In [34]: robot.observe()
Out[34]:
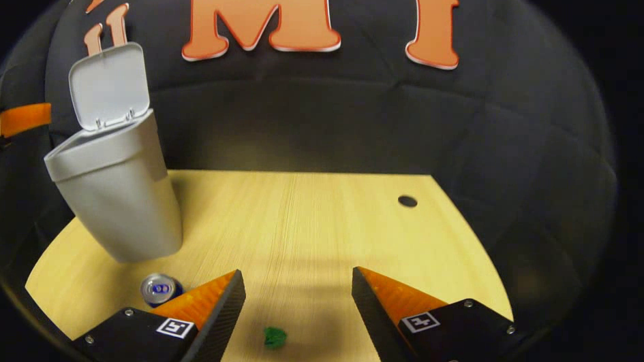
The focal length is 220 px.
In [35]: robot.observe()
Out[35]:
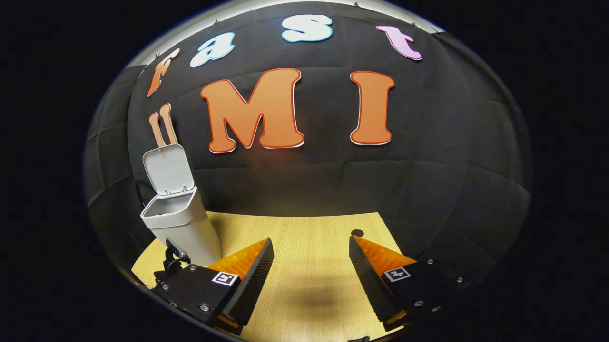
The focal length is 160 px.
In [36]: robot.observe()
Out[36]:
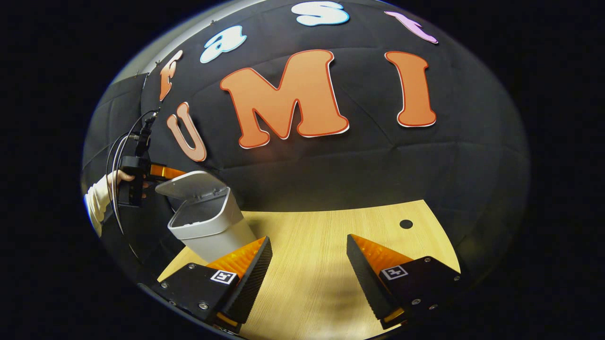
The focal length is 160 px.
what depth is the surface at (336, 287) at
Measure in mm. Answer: 331
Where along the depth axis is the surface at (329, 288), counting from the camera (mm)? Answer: 331
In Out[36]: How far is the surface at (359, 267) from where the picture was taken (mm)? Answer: 98
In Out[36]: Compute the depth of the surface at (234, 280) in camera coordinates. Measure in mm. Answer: 64
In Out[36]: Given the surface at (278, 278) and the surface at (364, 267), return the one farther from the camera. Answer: surface at (278, 278)
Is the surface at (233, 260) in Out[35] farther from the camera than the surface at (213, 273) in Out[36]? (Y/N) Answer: Y
